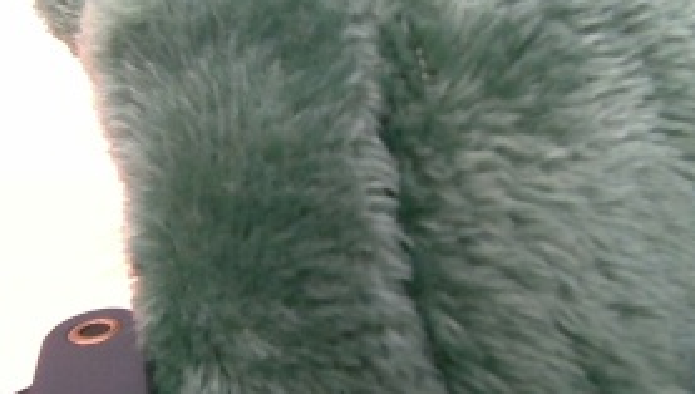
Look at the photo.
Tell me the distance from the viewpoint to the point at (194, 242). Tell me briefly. The camera is separated from the point at (194, 242) by 2.4 inches.
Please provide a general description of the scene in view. A furry green item fills most of the view, with a deep crease running down it. A dark piece with a copper-coloured ring around a hole is visible at the lower left. The background at the left is very bright and nearly white.
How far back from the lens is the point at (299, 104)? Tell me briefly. Seen from the camera, the point at (299, 104) lies at a depth of 2.3 inches.
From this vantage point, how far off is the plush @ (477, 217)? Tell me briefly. From where the picture was taken, the plush @ (477, 217) is about 2.1 inches away.
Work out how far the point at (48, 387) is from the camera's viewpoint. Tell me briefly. The camera is separated from the point at (48, 387) by 2.6 inches.
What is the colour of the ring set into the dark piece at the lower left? The ring is copper-coloured.
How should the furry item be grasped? Gently, with a wide, soft grip.
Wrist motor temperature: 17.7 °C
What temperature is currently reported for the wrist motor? The wrist motor temperature is reported as 17.7 °C.
